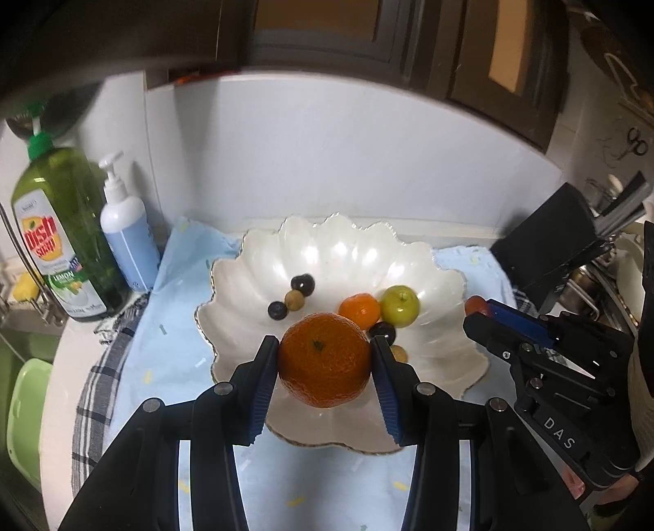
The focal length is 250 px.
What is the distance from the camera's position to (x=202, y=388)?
0.204 metres

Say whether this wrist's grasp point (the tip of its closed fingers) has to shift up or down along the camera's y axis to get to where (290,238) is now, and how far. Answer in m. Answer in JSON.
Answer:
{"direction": "up", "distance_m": 0.084}

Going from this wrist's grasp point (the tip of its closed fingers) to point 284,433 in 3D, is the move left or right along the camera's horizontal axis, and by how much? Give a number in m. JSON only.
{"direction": "left", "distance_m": 0.025}

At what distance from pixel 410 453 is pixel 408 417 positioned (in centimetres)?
17.3

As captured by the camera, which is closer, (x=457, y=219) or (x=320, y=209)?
(x=320, y=209)

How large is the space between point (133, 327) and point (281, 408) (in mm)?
201

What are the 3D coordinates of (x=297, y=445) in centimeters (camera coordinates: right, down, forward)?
(-1.6, 10.3, 12.8)

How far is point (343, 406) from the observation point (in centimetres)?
20.8

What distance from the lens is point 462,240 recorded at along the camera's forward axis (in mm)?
408

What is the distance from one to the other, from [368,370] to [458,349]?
0.172 meters

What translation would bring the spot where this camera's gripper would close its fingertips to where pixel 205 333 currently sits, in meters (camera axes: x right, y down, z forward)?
(-0.095, 0.010, 0.054)

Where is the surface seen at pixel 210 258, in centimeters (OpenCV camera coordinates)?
(-15.1, -2.5, 31.0)

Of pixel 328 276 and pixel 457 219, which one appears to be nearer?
pixel 328 276

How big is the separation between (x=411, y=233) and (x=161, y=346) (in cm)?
38.0

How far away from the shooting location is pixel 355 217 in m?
0.353

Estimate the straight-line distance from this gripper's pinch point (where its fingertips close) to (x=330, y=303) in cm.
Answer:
16.9

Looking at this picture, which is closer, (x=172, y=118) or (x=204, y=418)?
(x=204, y=418)

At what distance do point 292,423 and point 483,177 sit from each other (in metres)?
0.437

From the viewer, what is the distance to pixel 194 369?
8.56 inches

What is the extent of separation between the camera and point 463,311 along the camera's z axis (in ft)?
0.815

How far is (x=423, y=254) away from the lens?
305 mm

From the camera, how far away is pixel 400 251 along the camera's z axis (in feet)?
1.050

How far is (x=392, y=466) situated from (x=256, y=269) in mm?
251

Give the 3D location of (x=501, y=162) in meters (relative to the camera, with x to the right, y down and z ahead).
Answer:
(0.302, -0.197, 0.316)

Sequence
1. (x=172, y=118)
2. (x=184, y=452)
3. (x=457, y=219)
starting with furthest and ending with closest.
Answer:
(x=457, y=219)
(x=172, y=118)
(x=184, y=452)

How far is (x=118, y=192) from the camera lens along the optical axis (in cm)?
19.0

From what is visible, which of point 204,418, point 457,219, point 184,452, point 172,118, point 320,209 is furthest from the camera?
point 457,219
